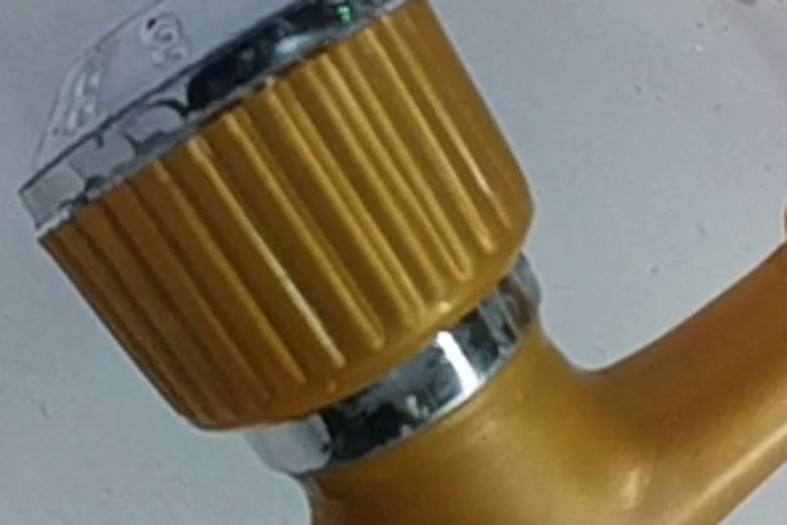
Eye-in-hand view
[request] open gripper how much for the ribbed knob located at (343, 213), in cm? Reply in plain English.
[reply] The true width of the ribbed knob located at (343, 213) is 2.1 centimeters.
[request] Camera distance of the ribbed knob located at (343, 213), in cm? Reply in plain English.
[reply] The ribbed knob located at (343, 213) appears at a camera distance of 5.9 centimeters.
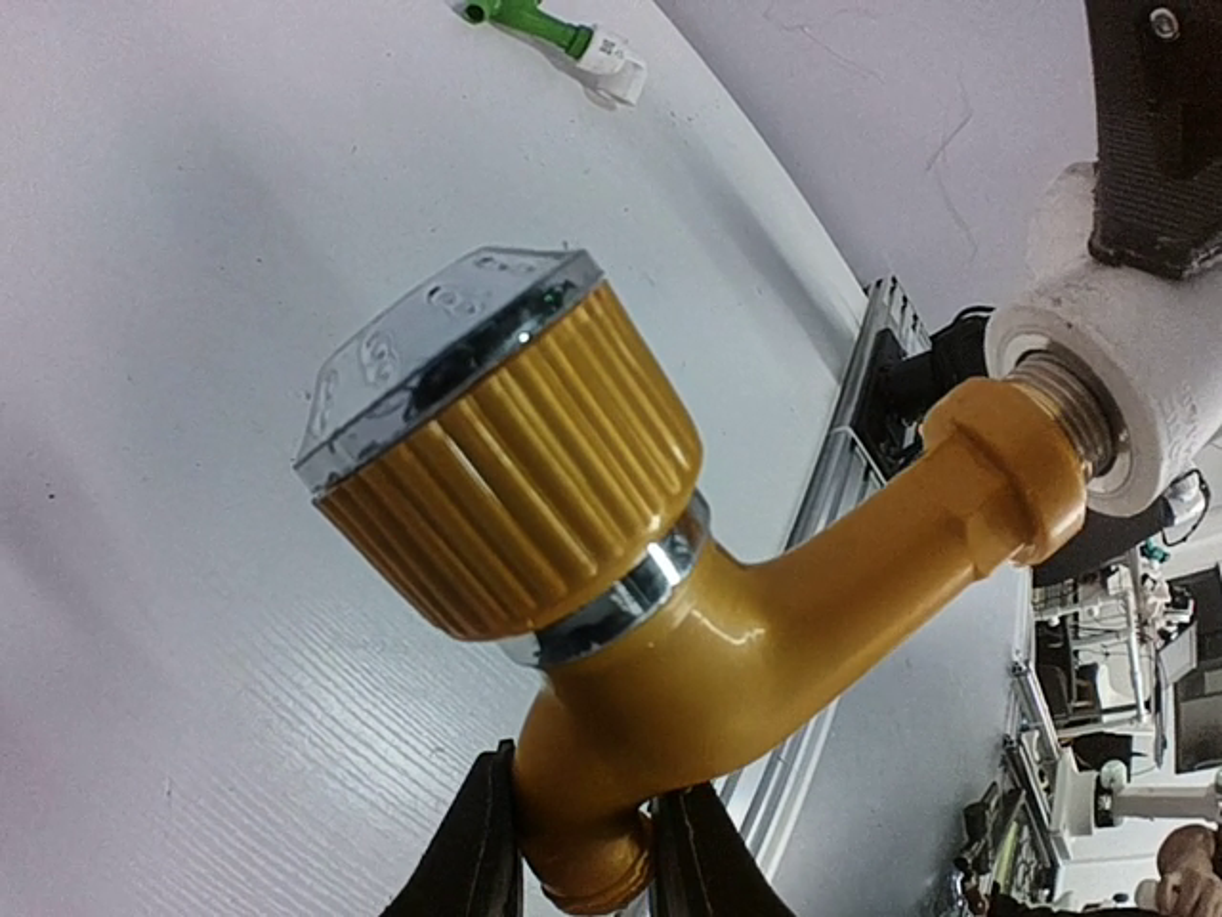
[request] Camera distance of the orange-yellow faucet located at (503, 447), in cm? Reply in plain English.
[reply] The orange-yellow faucet located at (503, 447) appears at a camera distance of 5.6 centimeters.
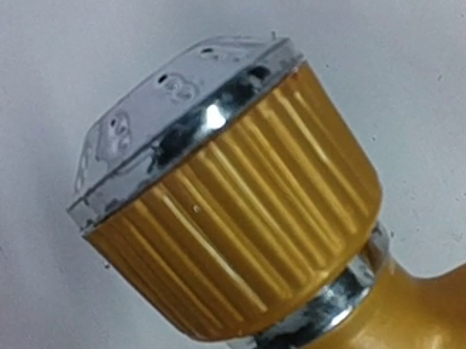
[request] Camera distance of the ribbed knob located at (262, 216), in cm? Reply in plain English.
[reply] The ribbed knob located at (262, 216) appears at a camera distance of 5.4 centimeters.
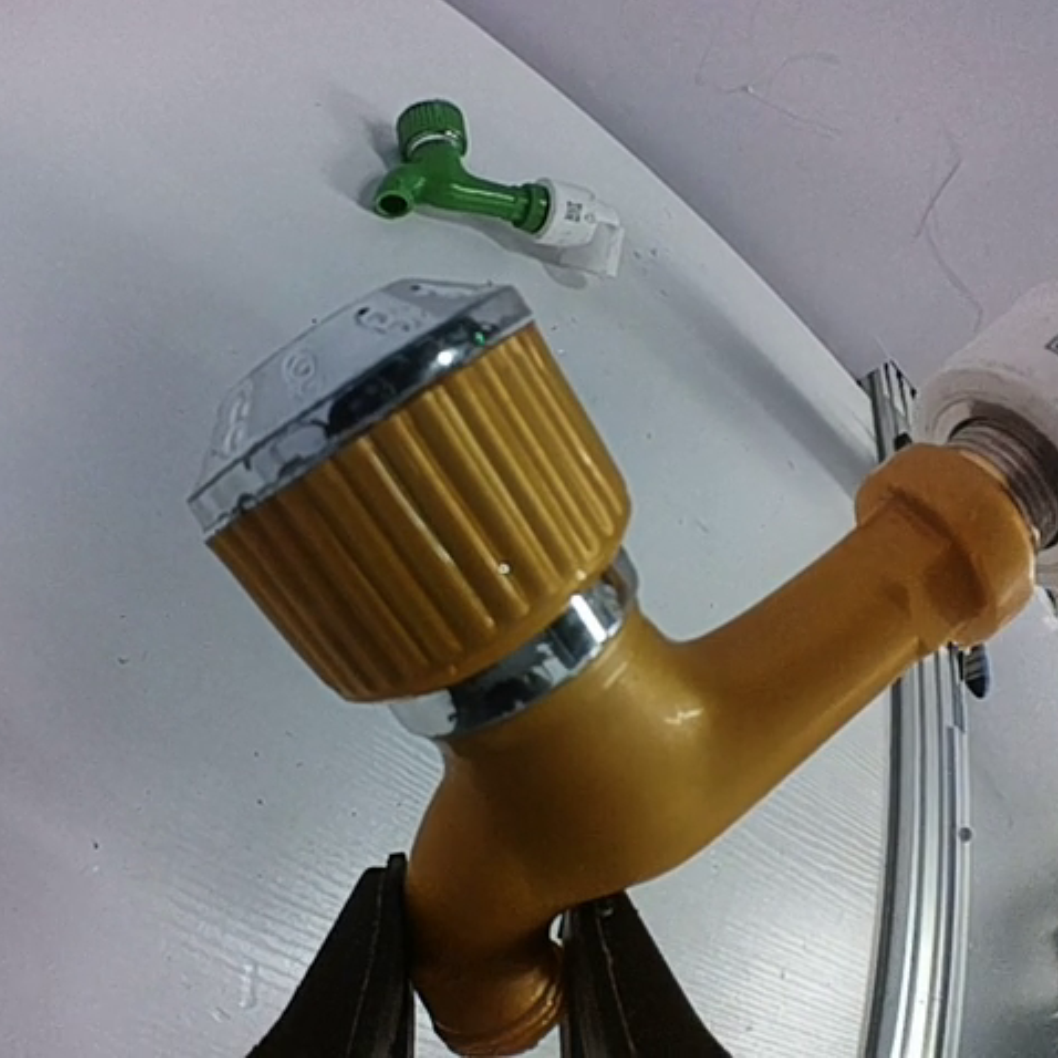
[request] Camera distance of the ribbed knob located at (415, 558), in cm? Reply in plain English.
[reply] The ribbed knob located at (415, 558) appears at a camera distance of 5.9 centimeters.
